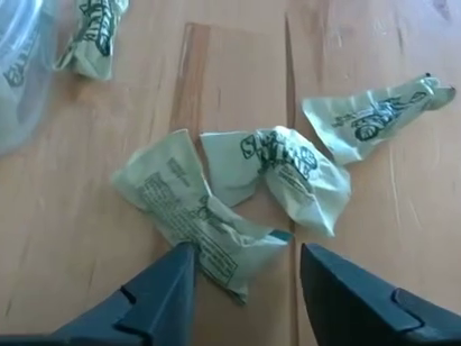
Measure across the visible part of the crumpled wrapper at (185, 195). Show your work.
Physical size ≈ 5.2 cm
Edges: (141, 149), (256, 271)
Apparent size = √((256 − 141)² + (271 − 149)²) = 168 px
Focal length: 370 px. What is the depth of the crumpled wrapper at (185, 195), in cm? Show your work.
Depth = focal length × physical size ÷ apparent size = 370 × 5.2 ÷ 168 = 11.5 cm
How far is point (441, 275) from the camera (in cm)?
12.2
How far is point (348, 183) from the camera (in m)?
0.125
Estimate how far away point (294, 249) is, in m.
0.118
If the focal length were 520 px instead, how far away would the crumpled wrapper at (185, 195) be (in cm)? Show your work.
Depth = focal length × physical size ÷ apparent size = 520 × 5.2 ÷ 168 = 16.1 cm
